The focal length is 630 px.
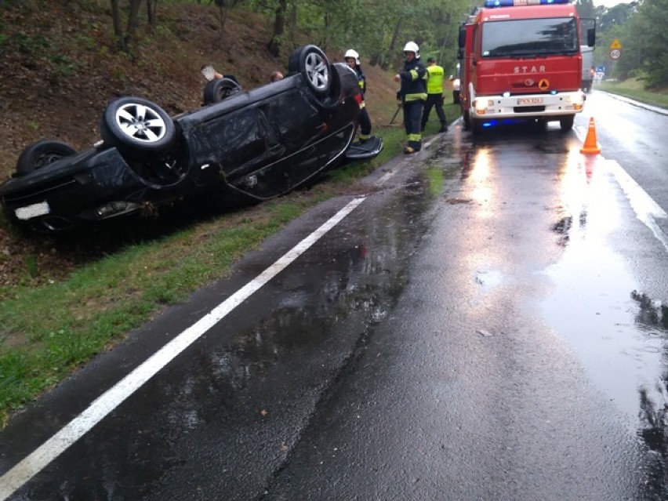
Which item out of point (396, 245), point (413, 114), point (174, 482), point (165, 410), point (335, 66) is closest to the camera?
point (174, 482)

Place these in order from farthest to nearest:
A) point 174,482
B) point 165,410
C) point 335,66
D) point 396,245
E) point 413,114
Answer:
1. point 413,114
2. point 335,66
3. point 396,245
4. point 165,410
5. point 174,482

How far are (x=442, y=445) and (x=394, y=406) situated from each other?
0.44 meters

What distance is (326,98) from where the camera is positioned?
369 inches

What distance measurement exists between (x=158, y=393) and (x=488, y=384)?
1943 mm

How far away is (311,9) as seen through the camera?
1862 cm

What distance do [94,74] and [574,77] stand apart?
32.4 ft

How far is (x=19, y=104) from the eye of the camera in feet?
31.8

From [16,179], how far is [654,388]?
21.4 ft

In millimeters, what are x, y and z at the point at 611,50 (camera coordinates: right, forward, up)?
(17419, 39562, 12530)

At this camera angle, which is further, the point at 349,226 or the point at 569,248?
the point at 349,226

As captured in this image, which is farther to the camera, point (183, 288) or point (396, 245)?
point (396, 245)

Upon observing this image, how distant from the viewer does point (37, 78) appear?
34.3 feet

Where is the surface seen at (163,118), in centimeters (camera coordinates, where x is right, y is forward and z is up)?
(-193, 713, 149)

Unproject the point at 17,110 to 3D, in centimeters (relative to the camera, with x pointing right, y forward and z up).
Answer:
(-479, 956, 213)

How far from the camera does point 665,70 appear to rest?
4491 centimetres

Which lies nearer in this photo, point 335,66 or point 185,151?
point 185,151

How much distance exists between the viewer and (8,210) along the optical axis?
704 cm

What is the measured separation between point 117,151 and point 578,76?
10.7m

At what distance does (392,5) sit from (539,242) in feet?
60.7

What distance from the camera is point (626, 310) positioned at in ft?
15.1

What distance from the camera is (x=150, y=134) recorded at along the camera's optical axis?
697 centimetres

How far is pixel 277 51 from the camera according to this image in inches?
800
